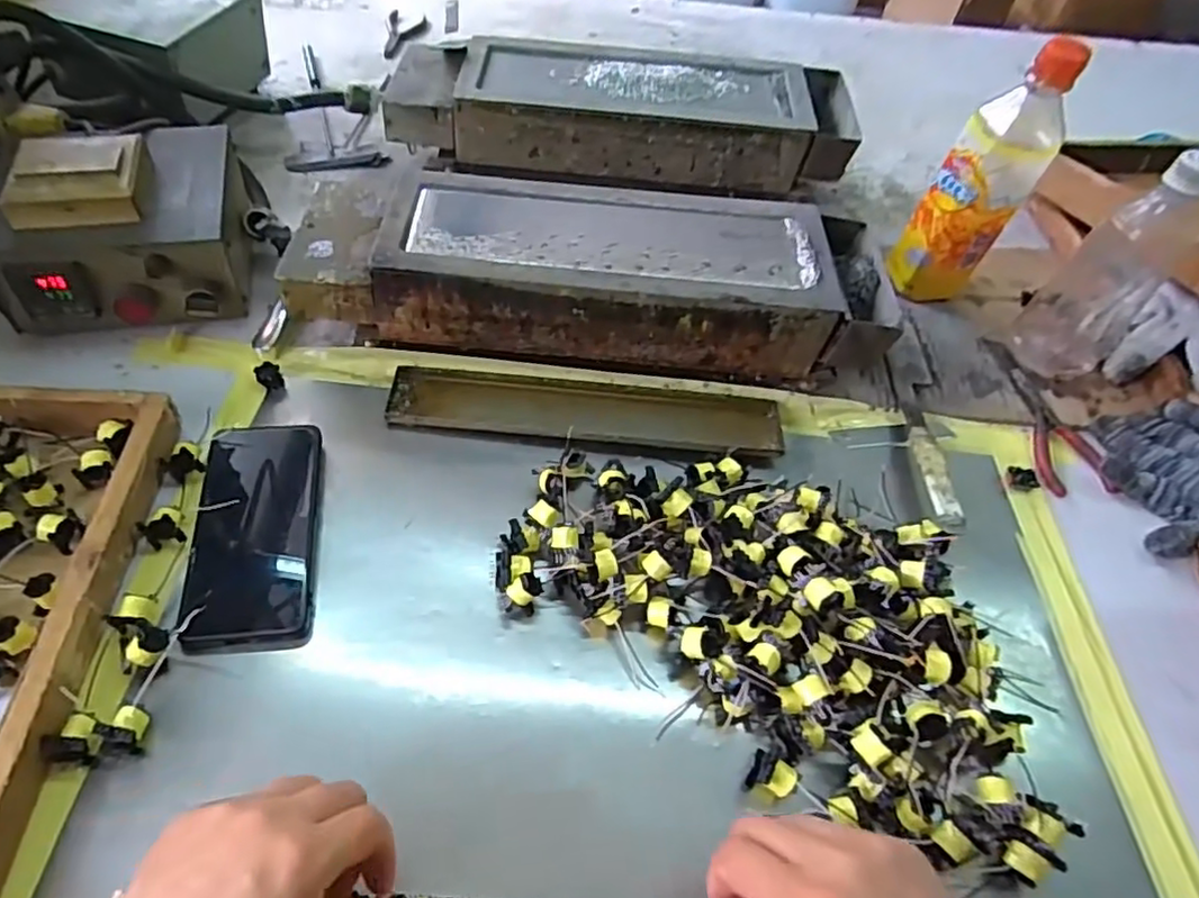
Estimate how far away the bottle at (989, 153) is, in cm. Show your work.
Endpoints: (1078, 38), (906, 298)
True span ≈ 25.7 cm
Apparent span = √((1078 − 906)² + (298 − 38)²) = 312 px
Focal length ≈ 700 px
Distance = focal length × true span ÷ apparent span = 700 × 25.7 ÷ 312 = 57.7 cm
